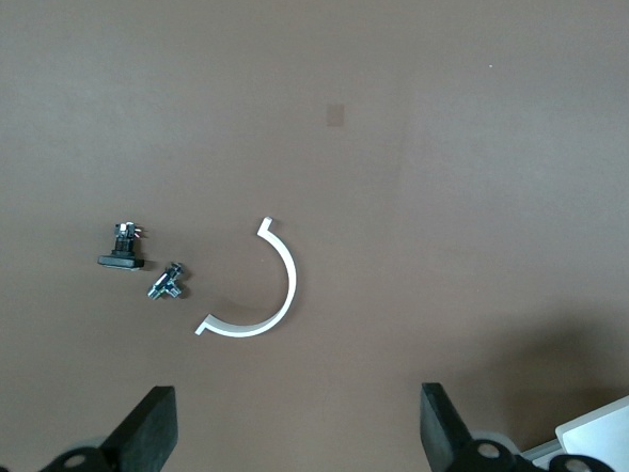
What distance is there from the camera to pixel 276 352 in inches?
23.74

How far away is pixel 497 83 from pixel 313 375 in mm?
475

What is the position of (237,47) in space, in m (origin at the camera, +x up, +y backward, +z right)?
(0.248, -0.547, -0.101)

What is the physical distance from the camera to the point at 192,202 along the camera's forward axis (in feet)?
1.902

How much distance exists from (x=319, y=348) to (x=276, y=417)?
0.417ft

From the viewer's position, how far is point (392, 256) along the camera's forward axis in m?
0.573

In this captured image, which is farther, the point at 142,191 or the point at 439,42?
the point at 142,191

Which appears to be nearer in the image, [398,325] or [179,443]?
[398,325]

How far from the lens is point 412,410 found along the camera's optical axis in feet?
1.978

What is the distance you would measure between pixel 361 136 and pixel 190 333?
1.220 ft

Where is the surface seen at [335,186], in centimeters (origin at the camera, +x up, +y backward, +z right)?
(6.7, -56.4, 2.9)

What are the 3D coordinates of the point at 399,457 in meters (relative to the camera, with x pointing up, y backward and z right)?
(-0.334, -0.614, 0.129)

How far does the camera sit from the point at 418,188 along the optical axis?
0.558 m

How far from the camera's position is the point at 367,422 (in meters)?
0.609

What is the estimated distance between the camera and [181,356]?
2.010 feet

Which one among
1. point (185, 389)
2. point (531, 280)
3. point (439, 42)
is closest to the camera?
point (439, 42)

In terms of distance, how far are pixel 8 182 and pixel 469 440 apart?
0.687 m

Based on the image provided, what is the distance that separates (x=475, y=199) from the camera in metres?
0.555

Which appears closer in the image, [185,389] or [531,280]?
[531,280]

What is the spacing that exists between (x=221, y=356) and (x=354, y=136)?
0.367 m

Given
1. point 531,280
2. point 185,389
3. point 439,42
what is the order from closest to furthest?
point 439,42, point 531,280, point 185,389

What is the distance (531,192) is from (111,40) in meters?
0.599

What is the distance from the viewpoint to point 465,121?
1.778ft
